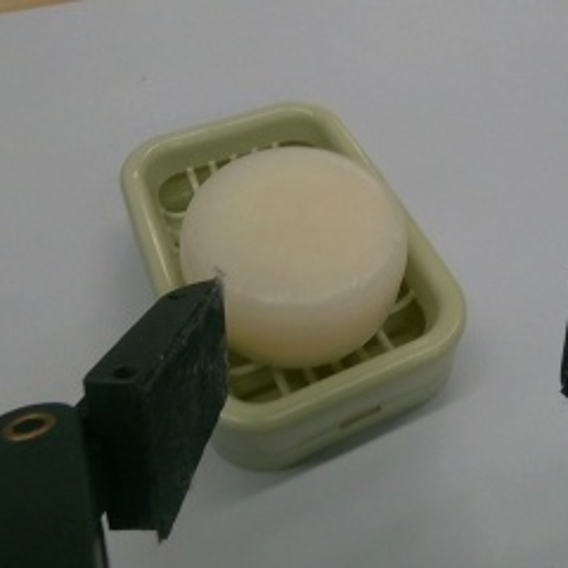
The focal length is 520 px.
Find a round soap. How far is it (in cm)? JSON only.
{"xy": [297, 254], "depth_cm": 14.1}
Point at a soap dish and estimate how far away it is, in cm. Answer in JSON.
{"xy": [431, 344], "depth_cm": 14.5}
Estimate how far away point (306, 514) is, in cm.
14.9
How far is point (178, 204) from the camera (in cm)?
19.8
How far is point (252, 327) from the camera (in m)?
0.138
